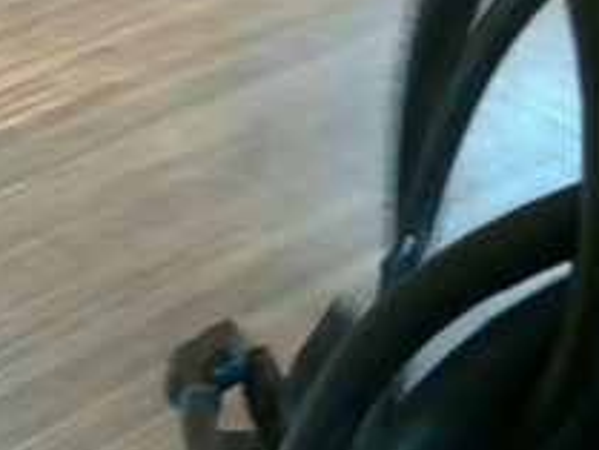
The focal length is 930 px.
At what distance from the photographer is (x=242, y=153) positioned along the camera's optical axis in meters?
0.286

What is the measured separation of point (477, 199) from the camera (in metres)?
0.314

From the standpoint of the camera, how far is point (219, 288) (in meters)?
0.279

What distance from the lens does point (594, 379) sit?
84mm

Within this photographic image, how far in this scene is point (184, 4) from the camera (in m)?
0.285

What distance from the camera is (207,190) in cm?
28.1

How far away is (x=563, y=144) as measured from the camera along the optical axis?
0.330 m

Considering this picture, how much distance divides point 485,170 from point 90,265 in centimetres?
13.6

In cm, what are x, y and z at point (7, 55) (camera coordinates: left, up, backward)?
(8.2, 4.7, -26.4)

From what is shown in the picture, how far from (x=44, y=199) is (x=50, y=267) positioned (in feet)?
0.064

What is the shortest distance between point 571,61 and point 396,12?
71 mm

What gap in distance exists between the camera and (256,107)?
0.950 ft

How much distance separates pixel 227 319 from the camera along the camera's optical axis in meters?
0.278

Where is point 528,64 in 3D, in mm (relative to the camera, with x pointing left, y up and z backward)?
(-81, 56, -328)

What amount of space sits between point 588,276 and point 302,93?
0.219m

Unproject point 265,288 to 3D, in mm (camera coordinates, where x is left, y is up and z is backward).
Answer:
(10, -19, -284)

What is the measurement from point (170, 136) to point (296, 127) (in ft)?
0.133
